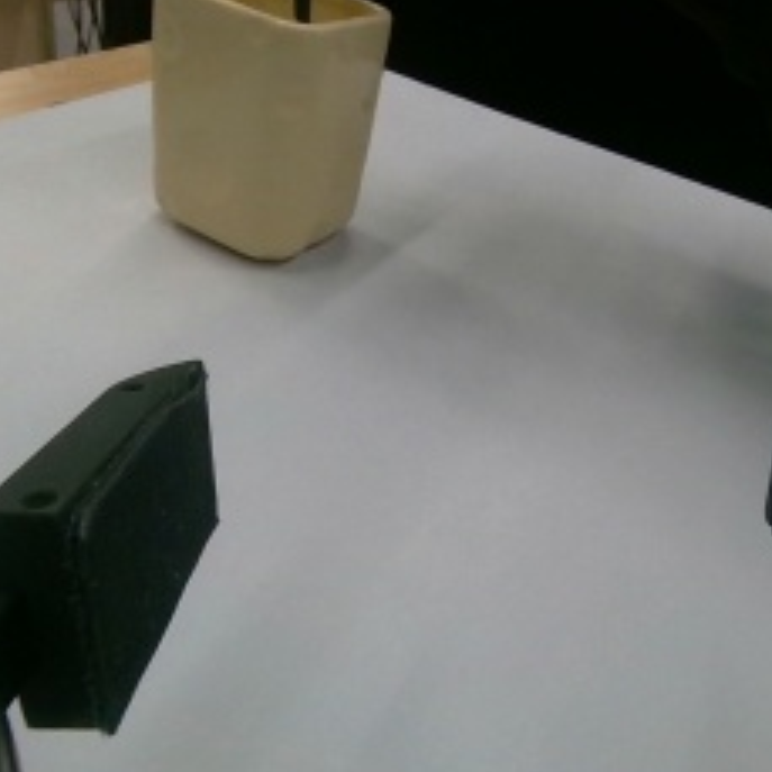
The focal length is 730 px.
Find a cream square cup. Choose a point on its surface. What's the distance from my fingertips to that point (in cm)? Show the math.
Where the fingertips would meet: pixel (484, 439), depth ≈ 11.2 cm
Cream square cup: pixel (268, 79), depth ≈ 29.6 cm
Forward = object depth − fingertip depth = 29.6 − 11.2 = 18.4 cm
Right of the fingertips ≈ -7.0 cm
Down from the fingertips ≈ -13.6 cm
Total distance = √(forward² + right² + down²) = √(18.4² + (-7.0)² + (-13.6)²) = 23.9 cm
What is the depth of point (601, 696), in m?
0.215
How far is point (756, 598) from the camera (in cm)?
25.7
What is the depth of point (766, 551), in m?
0.276
